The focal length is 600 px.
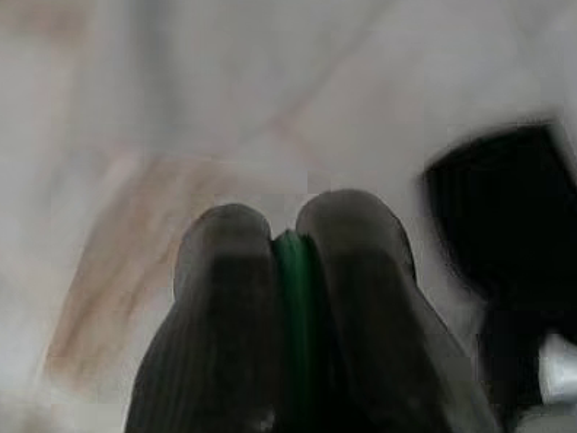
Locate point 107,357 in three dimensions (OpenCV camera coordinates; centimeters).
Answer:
(-19.8, 15.4, 63.5)

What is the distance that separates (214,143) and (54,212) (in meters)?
0.194

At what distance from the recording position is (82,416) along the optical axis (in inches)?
24.76

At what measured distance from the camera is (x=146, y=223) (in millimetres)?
645

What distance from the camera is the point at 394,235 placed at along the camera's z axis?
0.084 m

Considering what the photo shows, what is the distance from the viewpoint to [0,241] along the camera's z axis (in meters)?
0.632

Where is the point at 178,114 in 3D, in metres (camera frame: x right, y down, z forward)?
(-0.125, -0.115, 0.658)

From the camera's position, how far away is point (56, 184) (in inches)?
25.30

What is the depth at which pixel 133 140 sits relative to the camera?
651 mm

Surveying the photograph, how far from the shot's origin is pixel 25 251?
2.075 ft

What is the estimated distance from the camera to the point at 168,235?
646mm

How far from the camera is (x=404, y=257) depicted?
3.14 inches

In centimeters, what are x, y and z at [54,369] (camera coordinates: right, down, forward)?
(-25.4, 16.6, 62.8)
